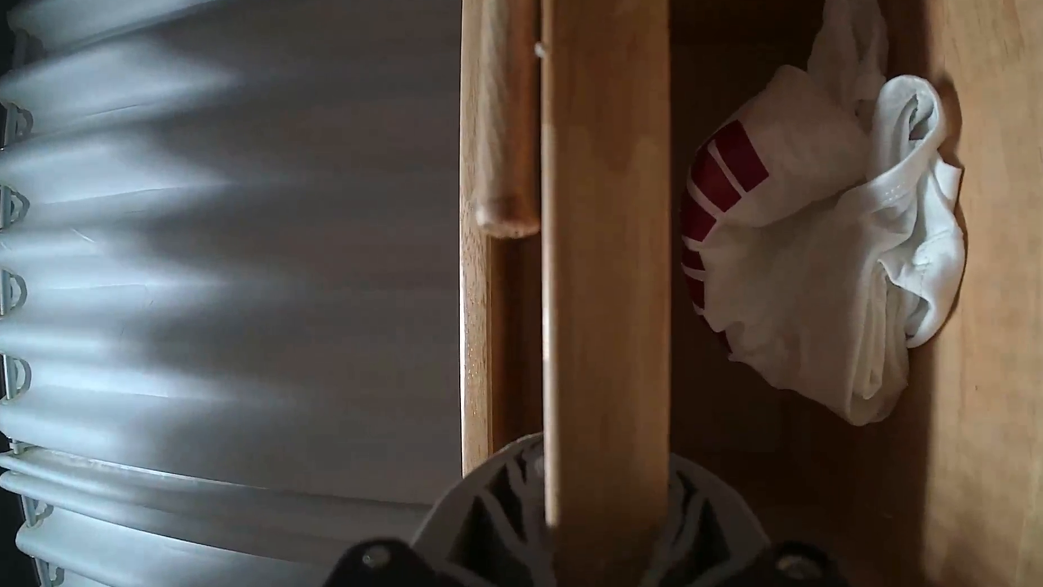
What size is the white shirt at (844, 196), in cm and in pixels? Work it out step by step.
True size ≈ 16.3 cm
Edges: (745, 365), (915, 77)
Size in pixels = √((915 - 745)² + (365 - 77)²) = 334 px
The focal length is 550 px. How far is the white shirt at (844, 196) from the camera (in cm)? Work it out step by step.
Distance = focal length × true size / size in pixels = 550 × 16.3 / 334 = 26.8 cm
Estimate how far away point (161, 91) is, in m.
1.132
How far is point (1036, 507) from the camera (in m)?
0.157
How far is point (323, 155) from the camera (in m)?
1.086
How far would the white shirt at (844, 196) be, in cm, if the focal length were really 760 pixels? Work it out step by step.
Distance = focal length × true size / size in pixels = 760 × 16.3 / 334 = 37.1 cm
